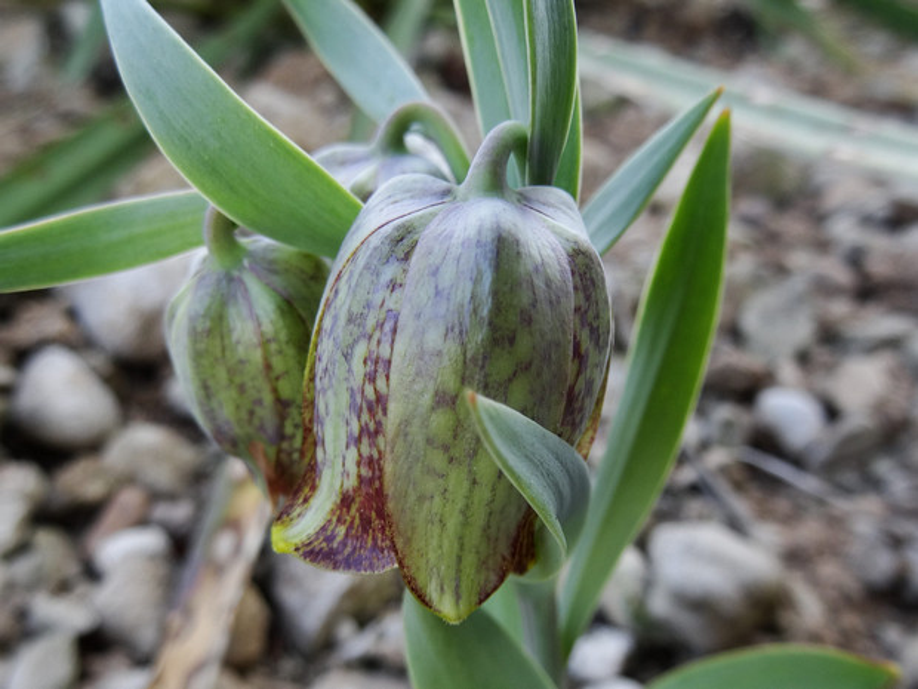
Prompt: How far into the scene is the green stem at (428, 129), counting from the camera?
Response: 11.5 centimeters

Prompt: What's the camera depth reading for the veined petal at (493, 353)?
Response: 9.4 centimeters

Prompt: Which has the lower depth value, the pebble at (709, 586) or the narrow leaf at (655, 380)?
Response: The narrow leaf

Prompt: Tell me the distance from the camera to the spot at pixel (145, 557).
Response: 18.5 centimeters

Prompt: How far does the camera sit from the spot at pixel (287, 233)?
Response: 10.8 centimeters

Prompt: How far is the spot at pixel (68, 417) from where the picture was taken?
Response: 20.5 centimeters

